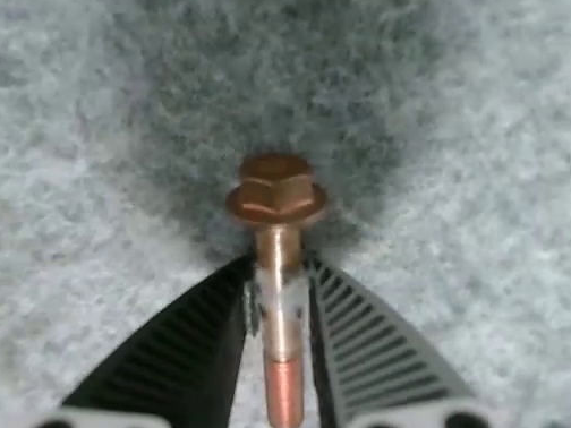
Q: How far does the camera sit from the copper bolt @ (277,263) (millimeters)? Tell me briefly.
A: That's 106 mm.
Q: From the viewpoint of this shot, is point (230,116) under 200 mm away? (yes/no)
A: Yes.
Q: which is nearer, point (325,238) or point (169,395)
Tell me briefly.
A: The nearer one is point (169,395).
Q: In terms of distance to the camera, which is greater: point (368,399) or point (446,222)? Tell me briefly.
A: Farther: point (446,222)
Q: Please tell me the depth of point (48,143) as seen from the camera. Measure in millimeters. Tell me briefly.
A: 99 mm or so.
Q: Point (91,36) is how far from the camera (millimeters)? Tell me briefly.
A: The depth is 92 mm.
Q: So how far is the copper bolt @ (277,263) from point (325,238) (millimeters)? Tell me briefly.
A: About 13 mm apart.
